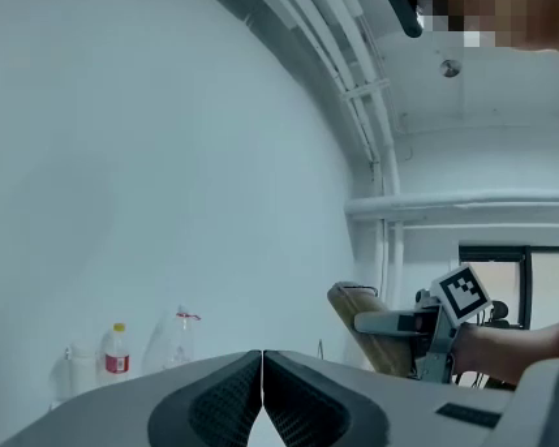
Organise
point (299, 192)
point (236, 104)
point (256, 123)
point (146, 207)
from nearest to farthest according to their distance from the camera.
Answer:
point (146, 207)
point (236, 104)
point (256, 123)
point (299, 192)

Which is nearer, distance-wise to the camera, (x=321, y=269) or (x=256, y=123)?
(x=256, y=123)

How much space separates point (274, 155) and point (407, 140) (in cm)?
201.8

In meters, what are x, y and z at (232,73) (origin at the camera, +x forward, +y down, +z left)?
(0.858, -0.749, 0.212)

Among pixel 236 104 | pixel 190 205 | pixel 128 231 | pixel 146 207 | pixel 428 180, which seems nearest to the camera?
pixel 128 231

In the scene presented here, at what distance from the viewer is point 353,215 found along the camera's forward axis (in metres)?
2.050

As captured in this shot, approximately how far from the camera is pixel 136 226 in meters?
0.476

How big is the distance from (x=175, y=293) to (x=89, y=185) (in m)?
0.404

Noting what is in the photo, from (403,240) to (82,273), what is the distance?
2.361 m

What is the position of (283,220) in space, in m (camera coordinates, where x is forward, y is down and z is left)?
(1.083, -0.015, -0.022)

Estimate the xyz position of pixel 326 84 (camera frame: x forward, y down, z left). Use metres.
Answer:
(1.838, -1.431, -0.491)

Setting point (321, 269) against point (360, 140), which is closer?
point (321, 269)

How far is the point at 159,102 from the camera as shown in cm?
55.6

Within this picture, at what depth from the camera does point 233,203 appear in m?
0.800

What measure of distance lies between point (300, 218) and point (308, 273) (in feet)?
1.200

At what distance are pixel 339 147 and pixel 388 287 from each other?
153.5 centimetres

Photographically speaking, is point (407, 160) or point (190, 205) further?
point (407, 160)

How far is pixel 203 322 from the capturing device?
0.615m

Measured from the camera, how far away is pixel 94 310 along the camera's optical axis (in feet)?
1.129

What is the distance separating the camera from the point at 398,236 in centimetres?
190.8

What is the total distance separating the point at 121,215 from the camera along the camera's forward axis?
44.5cm

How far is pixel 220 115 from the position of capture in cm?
77.9

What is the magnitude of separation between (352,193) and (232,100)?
70.75 inches
